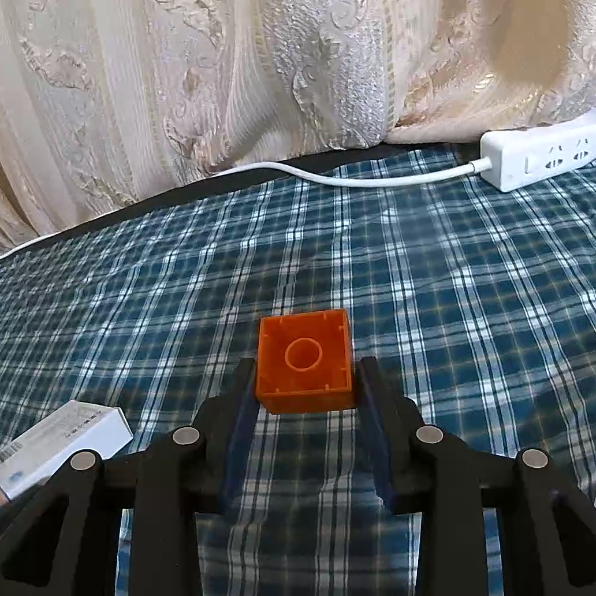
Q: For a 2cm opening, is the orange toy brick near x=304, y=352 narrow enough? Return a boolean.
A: False
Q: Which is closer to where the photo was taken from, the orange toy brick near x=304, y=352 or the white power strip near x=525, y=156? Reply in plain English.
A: The nearer to the camera, of the orange toy brick near x=304, y=352 and the white power strip near x=525, y=156, is the orange toy brick.
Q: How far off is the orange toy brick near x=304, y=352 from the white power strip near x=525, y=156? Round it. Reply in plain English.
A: The distance of the white power strip near x=525, y=156 from the orange toy brick near x=304, y=352 is about 10in.
